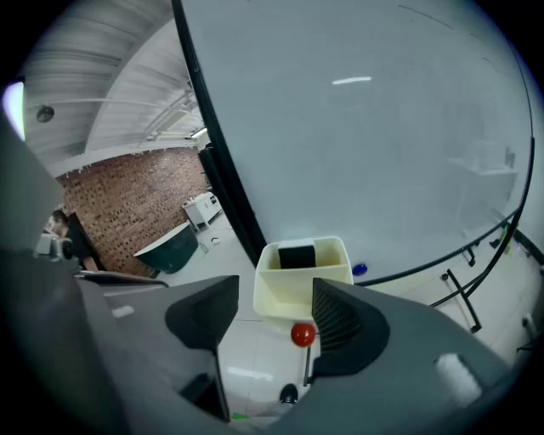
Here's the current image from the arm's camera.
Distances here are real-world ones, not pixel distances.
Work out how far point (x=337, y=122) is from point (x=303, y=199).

10.0 cm.

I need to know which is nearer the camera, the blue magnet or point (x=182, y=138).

The blue magnet.

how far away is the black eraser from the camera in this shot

18.8 cm.

